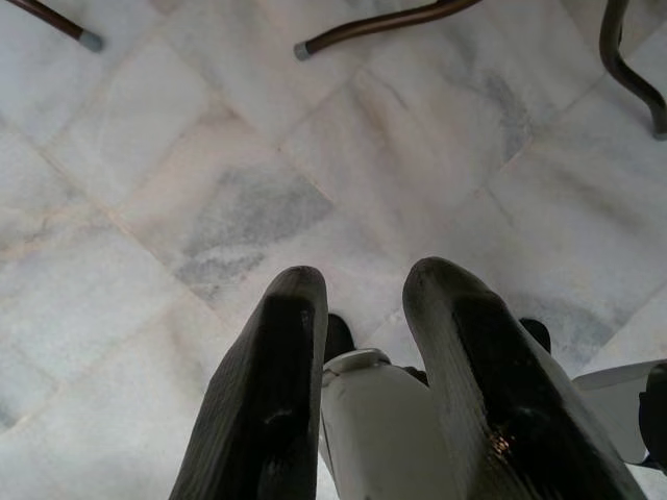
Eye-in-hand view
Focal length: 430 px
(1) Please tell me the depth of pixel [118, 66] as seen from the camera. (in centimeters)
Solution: It's roughly 67.5 centimeters from the lens.
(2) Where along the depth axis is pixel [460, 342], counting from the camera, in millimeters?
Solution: About 69 millimeters.
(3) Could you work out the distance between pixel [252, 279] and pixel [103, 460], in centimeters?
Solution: Approximately 35.1 centimeters.
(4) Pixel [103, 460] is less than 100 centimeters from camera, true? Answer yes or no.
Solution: yes
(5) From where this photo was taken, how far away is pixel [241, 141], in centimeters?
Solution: The camera is 67.6 centimeters from pixel [241, 141].
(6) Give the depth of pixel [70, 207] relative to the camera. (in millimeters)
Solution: 654 millimeters or so.
